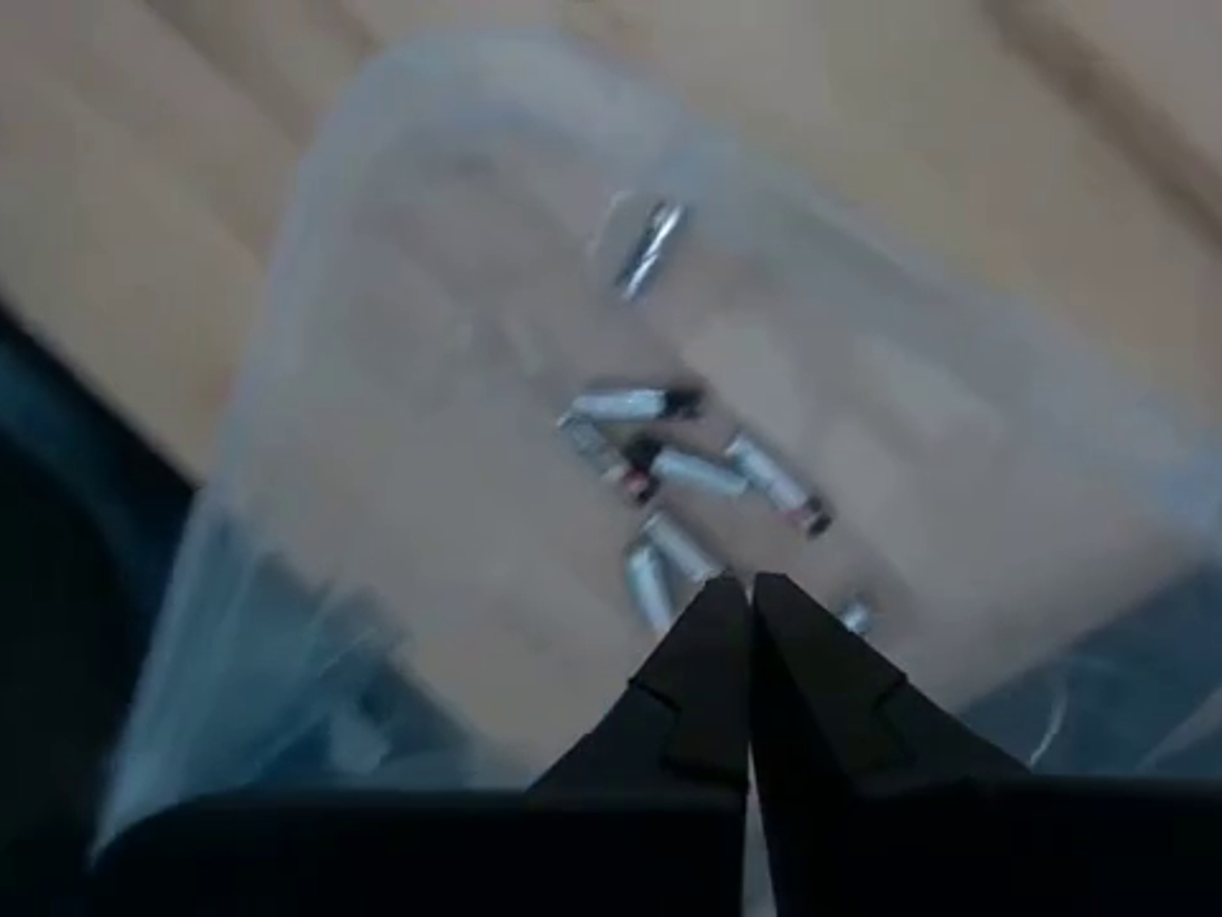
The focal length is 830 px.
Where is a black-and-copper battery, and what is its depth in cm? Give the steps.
Location: (612, 406)
Edge pixels: (571, 407), (701, 402)
Size in the image = √((701 − 571)² + (407 − 402)²) = 130 px
Real size ≈ 4.7 cm
Depth = focal length × real size / size in the image = 830 × 4.7 / 130 = 30.0 cm
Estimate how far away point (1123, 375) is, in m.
0.243
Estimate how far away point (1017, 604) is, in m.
0.279
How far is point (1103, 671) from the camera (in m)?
0.279
